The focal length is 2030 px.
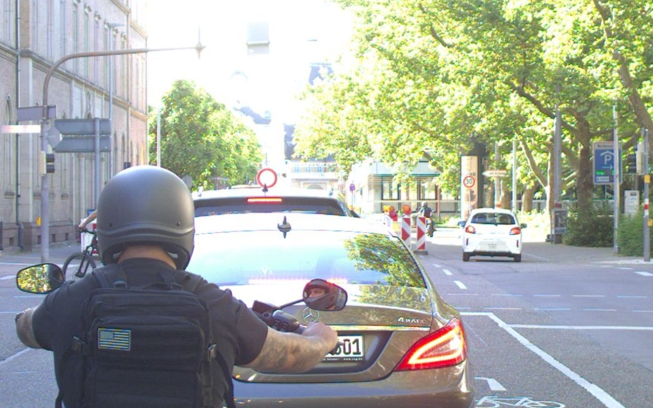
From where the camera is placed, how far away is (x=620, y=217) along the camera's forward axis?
71.5 meters

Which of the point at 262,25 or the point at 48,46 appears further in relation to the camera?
the point at 48,46

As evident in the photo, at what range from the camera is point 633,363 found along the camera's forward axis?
19201 mm

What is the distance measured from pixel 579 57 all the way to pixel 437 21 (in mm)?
17800

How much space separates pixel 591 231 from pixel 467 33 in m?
8.26

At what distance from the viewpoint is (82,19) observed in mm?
69741

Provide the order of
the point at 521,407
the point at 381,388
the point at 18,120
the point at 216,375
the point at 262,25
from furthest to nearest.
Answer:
the point at 18,120 → the point at 262,25 → the point at 521,407 → the point at 381,388 → the point at 216,375

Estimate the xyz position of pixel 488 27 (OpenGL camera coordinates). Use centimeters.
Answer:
(565, 611, -7053)

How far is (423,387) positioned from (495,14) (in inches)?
2792

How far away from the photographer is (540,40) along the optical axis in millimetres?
71483

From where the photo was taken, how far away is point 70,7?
66.8 meters

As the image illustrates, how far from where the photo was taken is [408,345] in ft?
32.2

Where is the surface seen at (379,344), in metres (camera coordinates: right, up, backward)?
(0.25, -0.67, -9.67)

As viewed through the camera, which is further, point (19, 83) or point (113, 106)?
point (113, 106)

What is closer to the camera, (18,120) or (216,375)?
(216,375)

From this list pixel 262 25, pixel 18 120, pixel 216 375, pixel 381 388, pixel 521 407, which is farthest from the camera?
pixel 18 120

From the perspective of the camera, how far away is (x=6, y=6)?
186ft

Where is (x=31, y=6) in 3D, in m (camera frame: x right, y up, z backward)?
(-8.72, 5.81, -60.08)

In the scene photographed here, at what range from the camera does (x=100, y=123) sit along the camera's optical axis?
212 feet

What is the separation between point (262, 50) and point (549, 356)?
32.6 metres

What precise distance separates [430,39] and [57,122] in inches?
737

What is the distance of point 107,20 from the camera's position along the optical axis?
76545 millimetres

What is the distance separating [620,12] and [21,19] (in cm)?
1701
